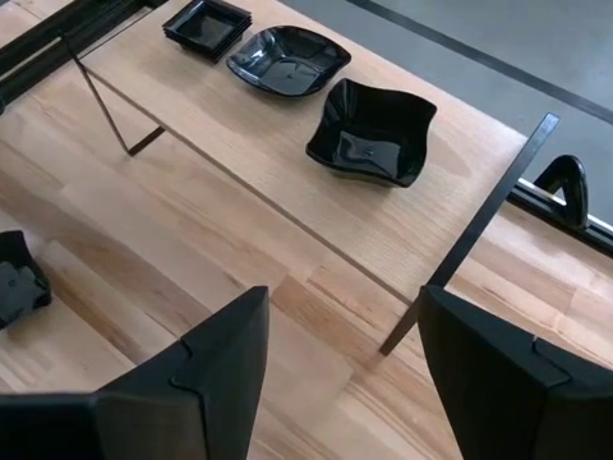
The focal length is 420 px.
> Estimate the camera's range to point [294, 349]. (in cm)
The depth is 43.1 centimetres.
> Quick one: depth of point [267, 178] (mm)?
Roughly 350 millimetres.
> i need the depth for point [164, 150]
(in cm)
Roughly 54.7 centimetres.
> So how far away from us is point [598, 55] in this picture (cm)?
About 185.4 centimetres from the camera.
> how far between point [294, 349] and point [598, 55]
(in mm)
Around 2163 millimetres, point to point.
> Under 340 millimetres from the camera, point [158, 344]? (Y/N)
N.
